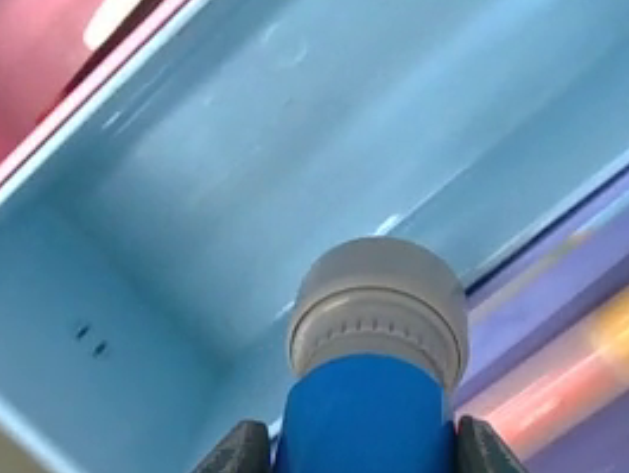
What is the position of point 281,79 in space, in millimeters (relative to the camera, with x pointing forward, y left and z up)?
(240, 8, 39)

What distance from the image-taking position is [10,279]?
0.221 meters

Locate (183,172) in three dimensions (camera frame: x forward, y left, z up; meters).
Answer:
(0.250, 0.034, 0.016)

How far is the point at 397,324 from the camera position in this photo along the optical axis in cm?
15.1

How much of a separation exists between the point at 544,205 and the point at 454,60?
68mm

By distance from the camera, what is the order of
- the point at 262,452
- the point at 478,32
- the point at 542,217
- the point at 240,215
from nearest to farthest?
1. the point at 262,452
2. the point at 542,217
3. the point at 478,32
4. the point at 240,215

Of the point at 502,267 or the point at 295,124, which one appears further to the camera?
the point at 295,124

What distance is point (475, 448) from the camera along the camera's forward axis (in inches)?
5.12

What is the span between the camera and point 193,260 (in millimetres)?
258

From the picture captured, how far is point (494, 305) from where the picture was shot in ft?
0.814

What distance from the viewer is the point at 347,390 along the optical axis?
0.134 m

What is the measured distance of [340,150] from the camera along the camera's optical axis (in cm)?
24.4

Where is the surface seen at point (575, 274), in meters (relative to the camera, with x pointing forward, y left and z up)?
(0.245, -0.070, -0.010)

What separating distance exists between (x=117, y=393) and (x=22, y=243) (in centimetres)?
4.3

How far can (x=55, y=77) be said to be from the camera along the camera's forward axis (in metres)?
0.245

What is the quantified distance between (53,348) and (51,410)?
19 millimetres

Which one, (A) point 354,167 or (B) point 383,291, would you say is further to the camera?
(A) point 354,167

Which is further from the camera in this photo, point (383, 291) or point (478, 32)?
point (478, 32)

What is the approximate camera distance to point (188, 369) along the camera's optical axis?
9.91 inches

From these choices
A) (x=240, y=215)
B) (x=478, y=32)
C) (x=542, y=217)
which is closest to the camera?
(x=542, y=217)

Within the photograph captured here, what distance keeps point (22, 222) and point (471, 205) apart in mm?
110

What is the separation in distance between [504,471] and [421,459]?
1.1 cm

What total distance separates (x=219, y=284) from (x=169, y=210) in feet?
0.079
